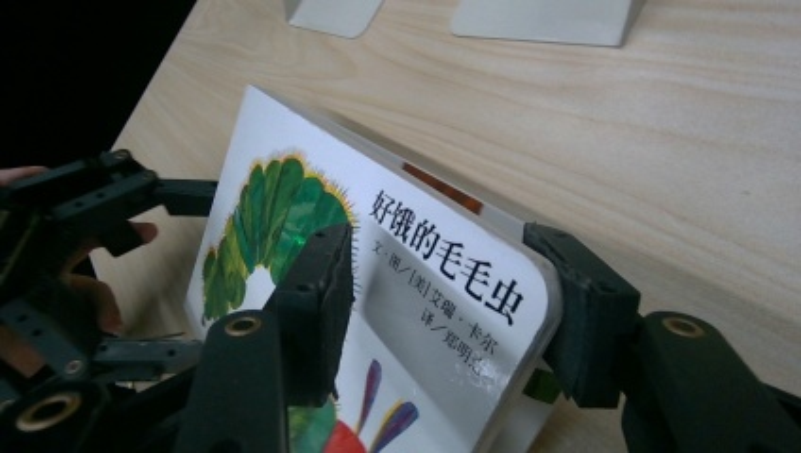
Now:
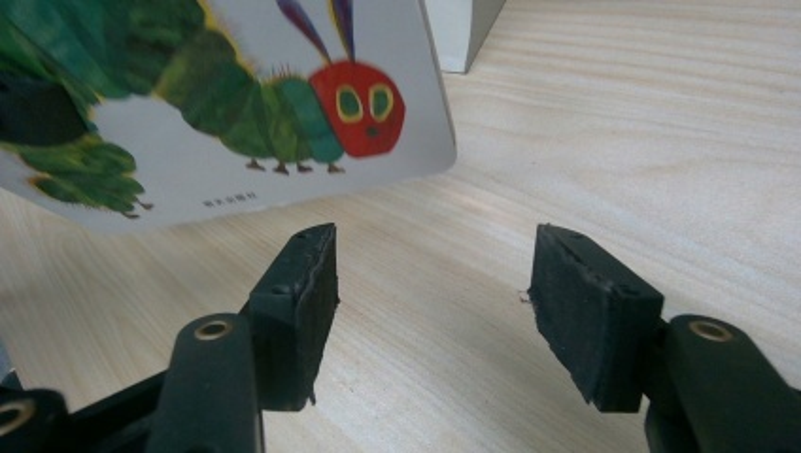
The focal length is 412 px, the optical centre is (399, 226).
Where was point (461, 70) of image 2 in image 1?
[615, 43]
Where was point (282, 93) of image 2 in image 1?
moved
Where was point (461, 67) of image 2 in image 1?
[616, 38]
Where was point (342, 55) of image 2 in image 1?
moved
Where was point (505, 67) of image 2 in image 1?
[688, 32]
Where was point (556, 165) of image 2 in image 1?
[791, 198]
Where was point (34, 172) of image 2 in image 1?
moved
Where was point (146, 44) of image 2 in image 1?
moved
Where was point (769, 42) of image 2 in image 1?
out of view
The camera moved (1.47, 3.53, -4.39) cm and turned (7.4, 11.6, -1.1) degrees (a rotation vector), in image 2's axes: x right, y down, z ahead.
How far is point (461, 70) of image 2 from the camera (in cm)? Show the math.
In image 1: (615, 43)
Lens distortion: small
With the camera's turn undone = (615, 43) rotated by (-7.4, -11.6, 1.1) degrees = (513, 118)
Parallax in x = 513 - 461 = 52 px
Pixels from centre = 513 - 399 = 114 px
Depth = (focal length * move right - pixels from centre * move ahead) / parallax = (412 * 1.47 - 114 * (-4.39)) / 52 = (605.64 - (-500.46)) / 52 = 1106.1 / 52 = 21.3 cm
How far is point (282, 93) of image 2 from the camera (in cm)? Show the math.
In image 1: it moved, so can't triangulate
Depth by eye: about 13.3 cm
